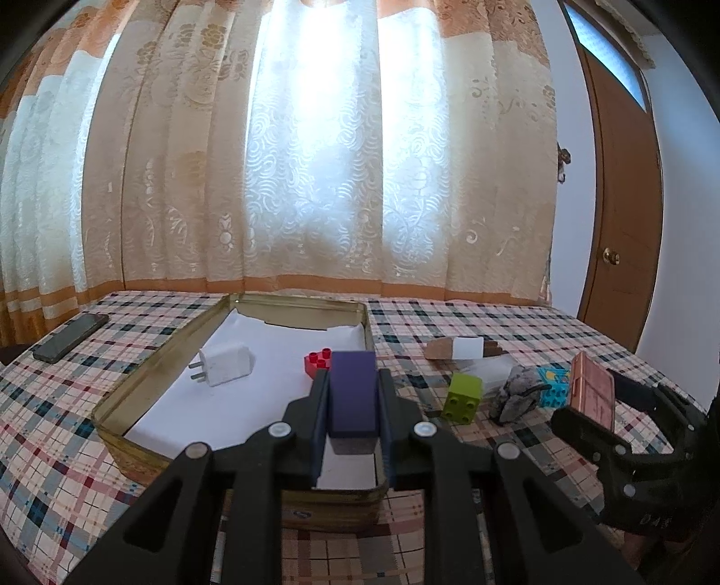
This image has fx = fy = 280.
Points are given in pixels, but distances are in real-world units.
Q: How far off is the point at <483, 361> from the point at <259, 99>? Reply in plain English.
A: They're about 22.0 inches apart.
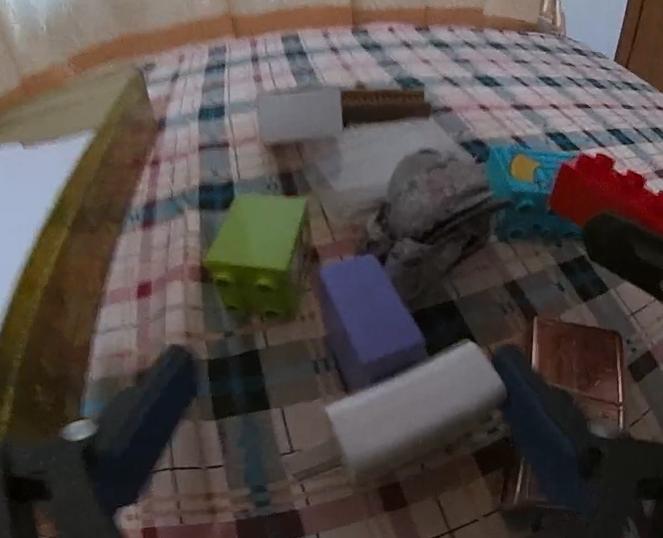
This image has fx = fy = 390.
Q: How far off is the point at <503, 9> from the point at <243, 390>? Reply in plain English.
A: They're about 22.9 inches apart.
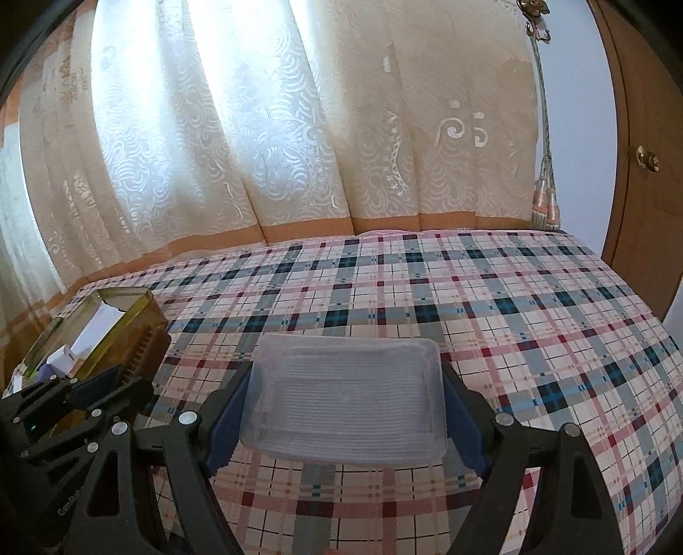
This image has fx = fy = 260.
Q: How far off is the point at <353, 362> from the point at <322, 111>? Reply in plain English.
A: They're about 12.9 inches apart.
